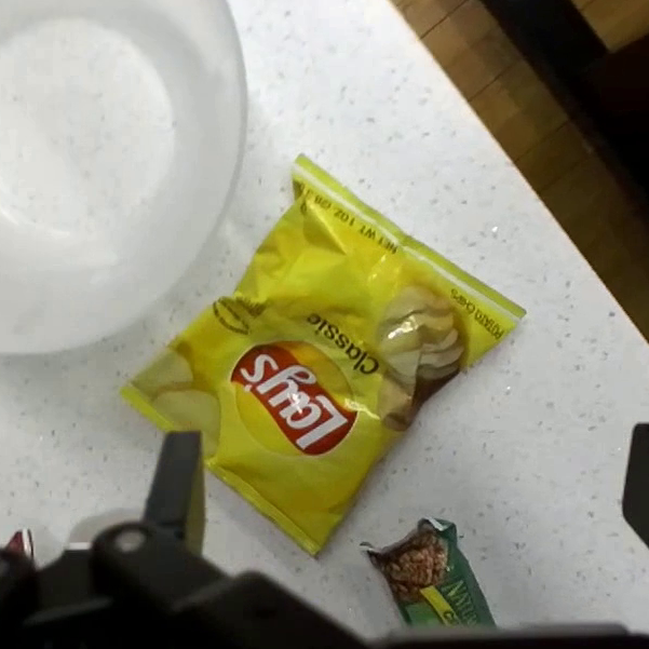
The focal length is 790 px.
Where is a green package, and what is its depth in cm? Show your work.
Location: (433, 579)
Opposite edges: (393, 600), (470, 567)
Span in pixels = sqrt((470 - 393)**2 + (600 - 567)**2) = 84 px
Real span ~ 4.3 cm
Distance = focal length * real span / span in pixels = 790 * 4.3 / 84 = 40.4 cm
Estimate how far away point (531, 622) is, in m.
0.431
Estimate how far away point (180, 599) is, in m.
0.097
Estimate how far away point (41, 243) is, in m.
0.400
